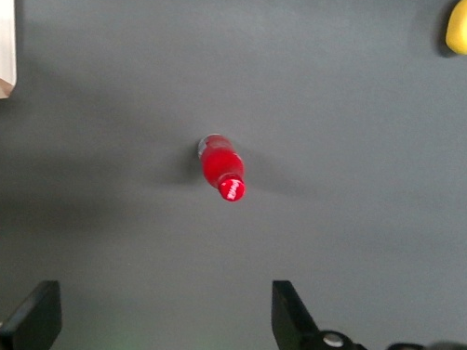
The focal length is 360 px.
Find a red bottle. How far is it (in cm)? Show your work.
Pixel: (221, 169)
Opposite edges: (205, 179), (239, 157)
Span in the image = √((239 − 205)² + (179 − 157)²) = 40 px
Real span ≈ 5.1 cm
Distance from the camera = focal length × real span ÷ span in the image = 360 × 5.1 ÷ 40 = 45.9 cm
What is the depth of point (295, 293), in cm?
12.7
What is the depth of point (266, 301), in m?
0.645
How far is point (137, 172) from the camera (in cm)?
57.2
